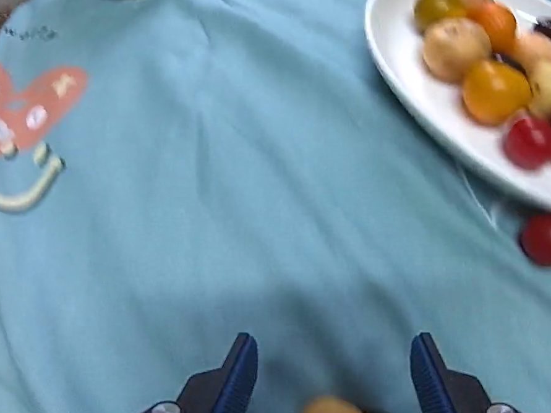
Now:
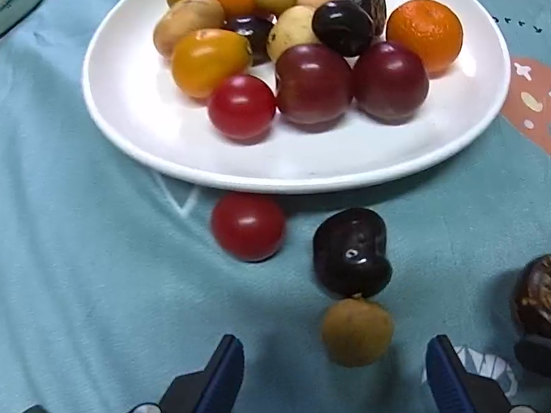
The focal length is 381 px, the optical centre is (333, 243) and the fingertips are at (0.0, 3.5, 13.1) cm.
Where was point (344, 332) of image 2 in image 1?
out of view
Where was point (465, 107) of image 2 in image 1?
out of view
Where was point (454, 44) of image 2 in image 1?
out of view
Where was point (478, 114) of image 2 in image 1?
out of view
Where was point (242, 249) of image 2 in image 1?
[546, 259]
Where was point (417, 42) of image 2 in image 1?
out of view
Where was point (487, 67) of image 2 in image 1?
out of view
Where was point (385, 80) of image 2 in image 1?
out of view
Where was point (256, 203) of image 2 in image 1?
out of view
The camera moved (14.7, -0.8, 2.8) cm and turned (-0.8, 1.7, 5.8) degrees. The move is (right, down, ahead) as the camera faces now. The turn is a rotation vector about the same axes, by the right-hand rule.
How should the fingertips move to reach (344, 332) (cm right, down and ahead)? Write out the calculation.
Same point in image 1: out of view, so can't triangulate
Depth by eye ~ 13.4 cm
Right of the camera = (x - centre x) * depth / focal length = (344 - 333) * 13.4 / 381 = 0.4 cm
Down from the camera = (y - centre y) * depth / focal length = (332 - 243) * 13.4 / 381 = 3.1 cm
Offset = (right, down, depth) - fingertips = (0.4, 3.1, 13.4) - (0.0, 3.5, 13.1) = (0.4, -0.4, 0.3) cm
Would closing now pinch that exact spot? yes
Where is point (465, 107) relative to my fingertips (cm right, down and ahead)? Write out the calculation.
Same point in image 1: out of view, so can't triangulate
Depth by eye ~ 18.6 cm
Right of the camera ~ 7.1 cm
Down from the camera ~ -7.3 cm
Offset = (right, down, depth) - fingertips = (7.1, -7.3, 18.6) - (0.0, 3.5, 13.1) = (7.1, -10.8, 5.5) cm
Would closing now pinch that exact spot? no
